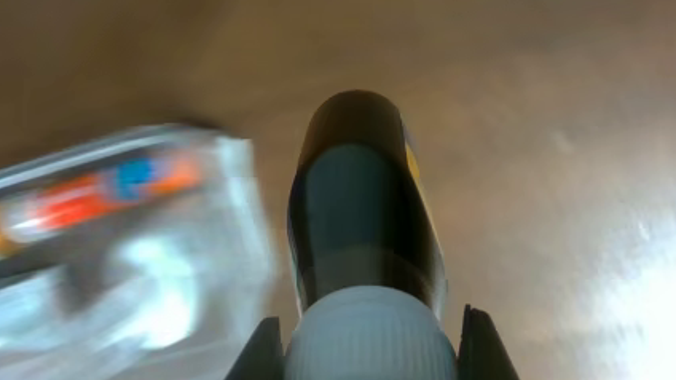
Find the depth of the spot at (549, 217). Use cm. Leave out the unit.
32.7
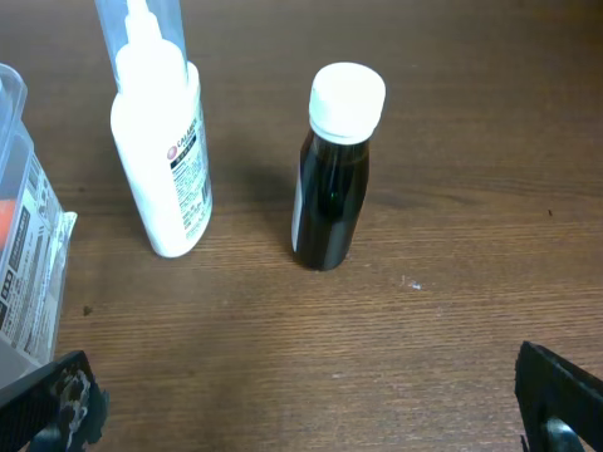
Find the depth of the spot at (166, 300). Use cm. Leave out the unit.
22.1
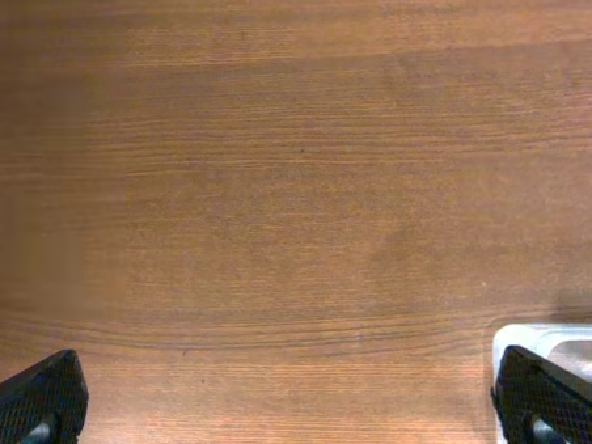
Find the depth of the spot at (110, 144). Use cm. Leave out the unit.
41.2
